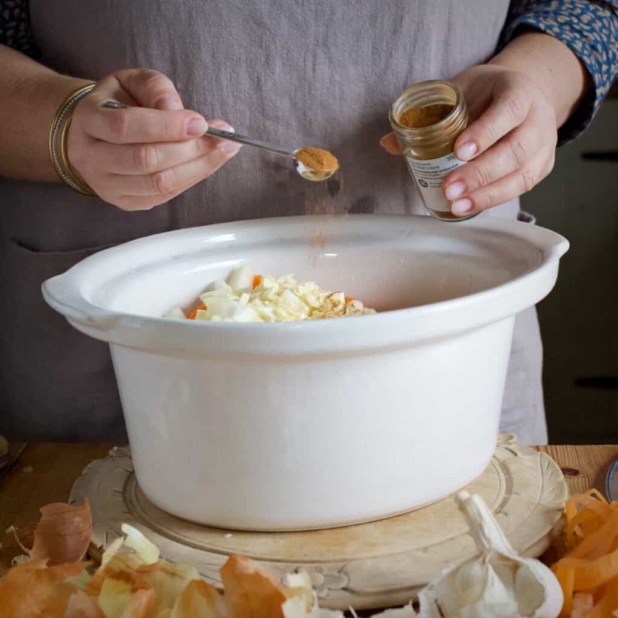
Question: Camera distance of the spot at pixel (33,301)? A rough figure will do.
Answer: Approx. 1054 millimeters

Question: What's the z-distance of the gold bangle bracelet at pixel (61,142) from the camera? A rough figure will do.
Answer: Approx. 915 millimeters

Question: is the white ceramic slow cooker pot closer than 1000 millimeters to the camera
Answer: Yes

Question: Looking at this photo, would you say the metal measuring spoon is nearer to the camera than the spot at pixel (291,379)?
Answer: No

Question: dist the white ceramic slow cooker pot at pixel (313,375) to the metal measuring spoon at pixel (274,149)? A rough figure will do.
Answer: Approx. 219 millimeters

